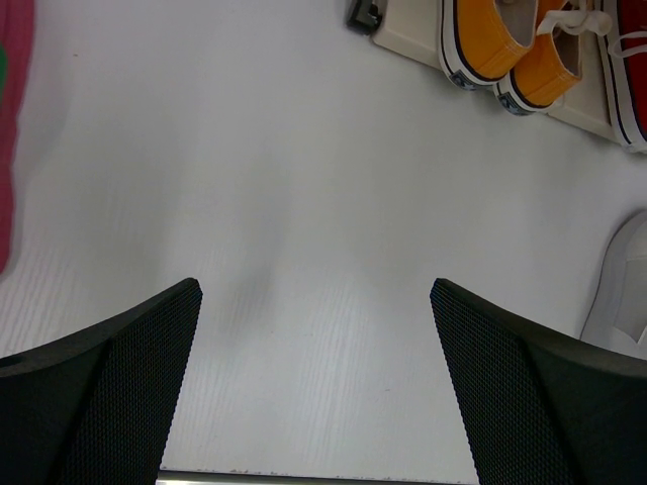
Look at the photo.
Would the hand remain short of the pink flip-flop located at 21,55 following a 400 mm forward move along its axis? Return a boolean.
False
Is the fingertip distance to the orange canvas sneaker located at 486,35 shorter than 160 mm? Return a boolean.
False
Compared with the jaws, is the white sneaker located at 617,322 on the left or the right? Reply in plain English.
Hmm, right.
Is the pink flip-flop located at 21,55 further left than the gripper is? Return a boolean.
True
